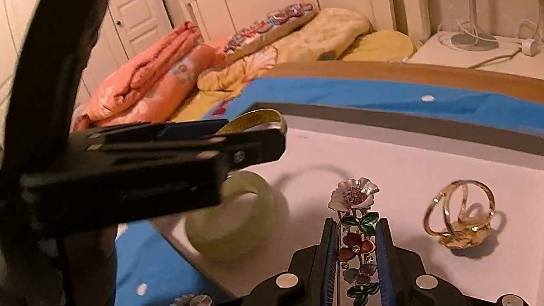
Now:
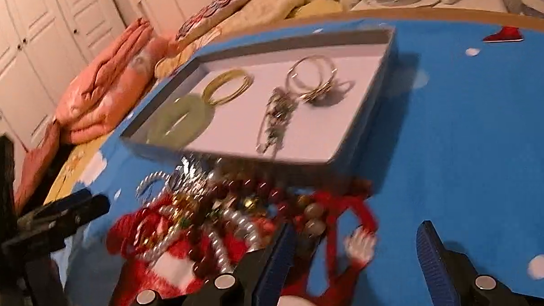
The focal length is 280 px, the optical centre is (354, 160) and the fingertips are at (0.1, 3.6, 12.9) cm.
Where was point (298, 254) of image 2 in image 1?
out of view
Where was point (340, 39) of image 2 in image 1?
[474, 133]
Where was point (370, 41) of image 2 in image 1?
[518, 147]
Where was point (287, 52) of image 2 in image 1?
[389, 131]
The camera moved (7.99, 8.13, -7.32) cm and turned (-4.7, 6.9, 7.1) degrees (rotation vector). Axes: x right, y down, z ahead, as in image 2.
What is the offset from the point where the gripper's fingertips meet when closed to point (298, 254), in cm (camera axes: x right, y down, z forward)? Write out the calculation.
Match in image 1: out of view, so can't triangulate
Depth ~ 14.8 cm
Right of the camera ~ -3.2 cm
Down from the camera ~ 5.3 cm
From the fingertips = (right, down, depth) - fingertips = (-3.2, 5.3, 14.8) - (0.1, 3.6, 12.9) = (-3.3, 1.7, 1.9) cm
Would the fingertips close on that exact spot? no
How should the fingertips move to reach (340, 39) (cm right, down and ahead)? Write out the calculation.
Match in image 1: (474, 133)
Lens distortion: too large to triangulate
Depth ~ 27.5 cm
Right of the camera ~ -1.6 cm
Down from the camera ~ -12.8 cm
From the fingertips = (right, down, depth) - fingertips = (-1.6, -12.8, 27.5) - (0.1, 3.6, 12.9) = (-1.7, -16.4, 14.6) cm
Would the fingertips close on that exact spot? no
